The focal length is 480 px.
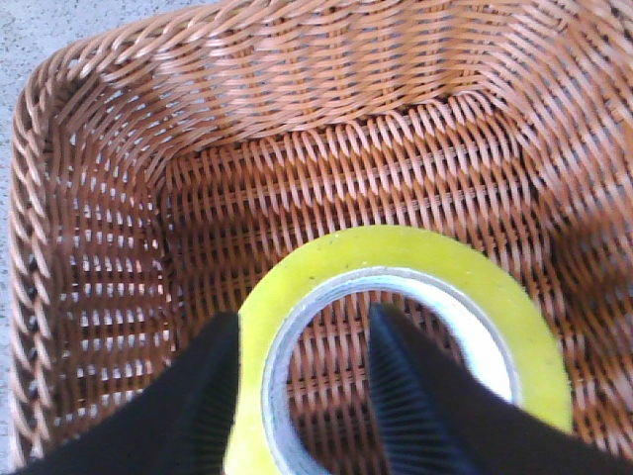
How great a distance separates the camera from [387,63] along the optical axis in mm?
224

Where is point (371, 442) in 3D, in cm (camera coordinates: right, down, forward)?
(2.3, 9.4, 20.2)

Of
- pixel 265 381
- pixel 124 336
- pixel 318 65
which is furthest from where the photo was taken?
pixel 318 65

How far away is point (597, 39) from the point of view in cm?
19.1

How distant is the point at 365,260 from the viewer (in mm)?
175

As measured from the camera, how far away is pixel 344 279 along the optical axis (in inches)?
6.87

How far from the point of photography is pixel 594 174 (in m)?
0.20

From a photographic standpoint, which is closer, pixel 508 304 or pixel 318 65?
pixel 508 304

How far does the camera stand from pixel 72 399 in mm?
169

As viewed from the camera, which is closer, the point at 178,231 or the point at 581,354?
the point at 581,354

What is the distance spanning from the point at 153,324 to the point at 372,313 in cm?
13.4

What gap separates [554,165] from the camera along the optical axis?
0.21m

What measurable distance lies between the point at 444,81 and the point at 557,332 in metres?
0.12

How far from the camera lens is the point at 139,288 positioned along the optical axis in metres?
0.21

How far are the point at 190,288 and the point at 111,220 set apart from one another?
4.7 centimetres

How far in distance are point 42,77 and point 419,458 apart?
199mm

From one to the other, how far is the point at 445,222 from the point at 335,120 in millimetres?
73

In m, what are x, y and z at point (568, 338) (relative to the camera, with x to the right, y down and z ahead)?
(0.107, 0.052, 0.208)

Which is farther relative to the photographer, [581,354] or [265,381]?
[581,354]

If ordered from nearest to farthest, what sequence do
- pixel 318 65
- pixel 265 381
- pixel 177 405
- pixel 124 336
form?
1. pixel 177 405
2. pixel 265 381
3. pixel 124 336
4. pixel 318 65

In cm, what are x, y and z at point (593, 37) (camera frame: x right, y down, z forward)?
(10.9, -7.0, 19.2)

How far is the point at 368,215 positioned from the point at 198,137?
0.305ft

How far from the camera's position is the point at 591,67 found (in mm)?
195
